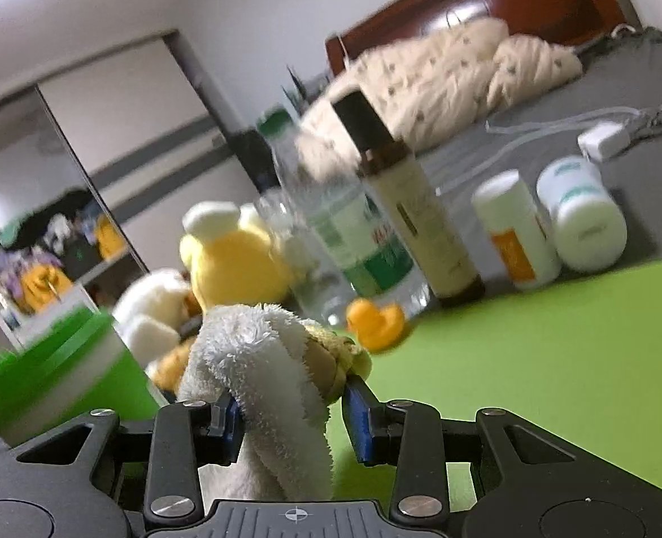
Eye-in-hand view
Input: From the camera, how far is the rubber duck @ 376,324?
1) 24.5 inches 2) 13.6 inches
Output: 2) 13.6 inches
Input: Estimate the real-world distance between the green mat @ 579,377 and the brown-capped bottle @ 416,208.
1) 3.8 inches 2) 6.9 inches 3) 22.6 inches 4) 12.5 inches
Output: 2) 6.9 inches
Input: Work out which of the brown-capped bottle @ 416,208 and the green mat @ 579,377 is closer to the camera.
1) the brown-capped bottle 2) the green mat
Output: 2) the green mat
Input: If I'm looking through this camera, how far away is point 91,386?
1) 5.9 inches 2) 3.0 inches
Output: 1) 5.9 inches
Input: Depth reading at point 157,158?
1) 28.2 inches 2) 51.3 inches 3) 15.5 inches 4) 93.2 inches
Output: 4) 93.2 inches
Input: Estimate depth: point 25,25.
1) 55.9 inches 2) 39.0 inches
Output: 1) 55.9 inches
